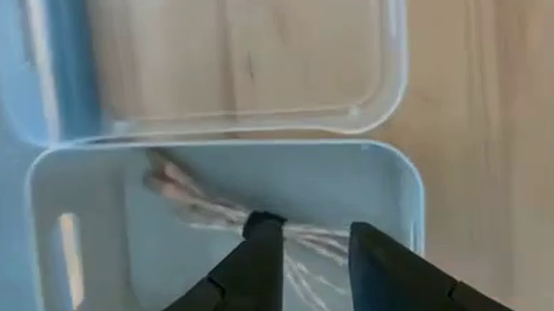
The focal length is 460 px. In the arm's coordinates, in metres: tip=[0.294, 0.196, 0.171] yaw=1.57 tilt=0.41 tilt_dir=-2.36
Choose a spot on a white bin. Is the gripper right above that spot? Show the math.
White bin: pixel (79, 265)
Spot straight below the gripper: (380, 187)
Error right in the image ≈ -0.167 m
Error up in the image ≈ -0.045 m
Image right, in the arm's axes = (cos(yaw), sin(yaw)) = (cos(1.57), sin(1.57)) = (0.001, 1.000)
Image up, in the arm's axes = (-sin(yaw), cos(yaw)) = (-1.000, 0.001)
Move = error right × image right + error up × image up = -0.167 × (0.001, 1.000) + (-0.045) × (-1.000, 0.001) = (0.045, -0.167) m
New position = tip + move = (0.294, 0.196) + (0.045, -0.167) = (0.339, 0.029) m
Distance to move = √(0.045² + (-0.167)²) = 0.173 m
Lined up (within 0.02 m)? 0.173 ≥ 0.02, so no
